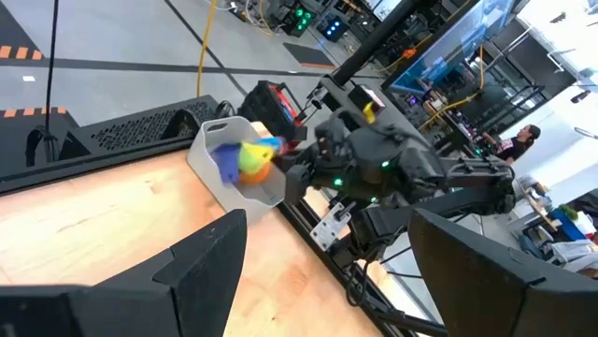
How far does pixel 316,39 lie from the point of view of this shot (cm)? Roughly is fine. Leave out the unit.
525
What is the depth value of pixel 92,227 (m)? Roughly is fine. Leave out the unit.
0.38
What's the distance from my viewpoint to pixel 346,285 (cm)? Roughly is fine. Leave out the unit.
63
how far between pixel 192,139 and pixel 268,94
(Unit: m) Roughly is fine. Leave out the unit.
1.54
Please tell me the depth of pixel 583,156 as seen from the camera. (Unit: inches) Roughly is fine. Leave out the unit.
168
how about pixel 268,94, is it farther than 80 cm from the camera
Yes
